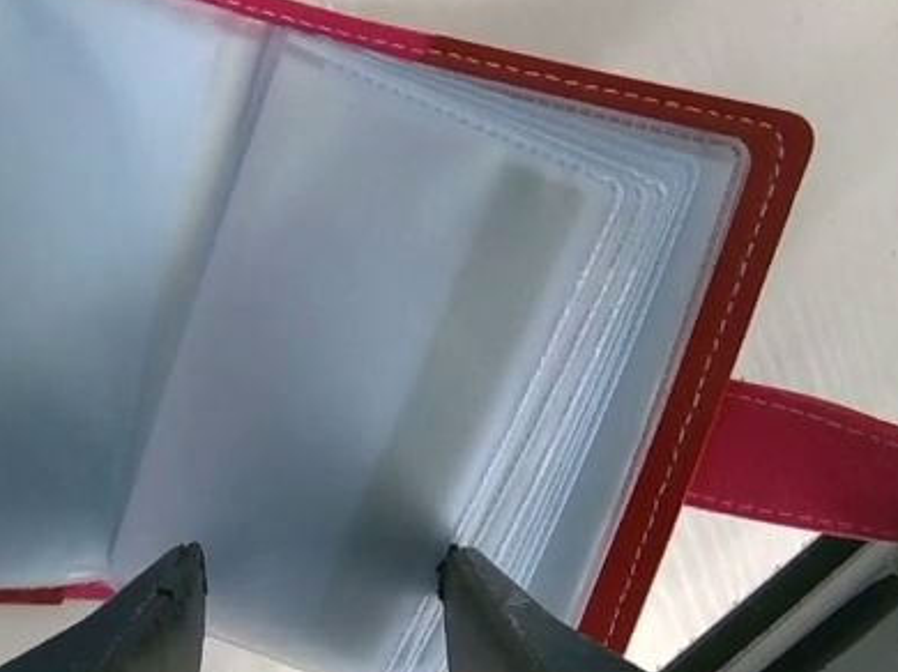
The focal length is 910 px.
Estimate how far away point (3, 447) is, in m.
0.138
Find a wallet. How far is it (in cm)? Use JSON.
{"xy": [90, 254], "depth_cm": 13.5}
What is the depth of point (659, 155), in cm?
13.0
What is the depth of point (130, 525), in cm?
15.0
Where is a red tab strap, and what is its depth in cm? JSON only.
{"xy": [802, 461], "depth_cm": 13.5}
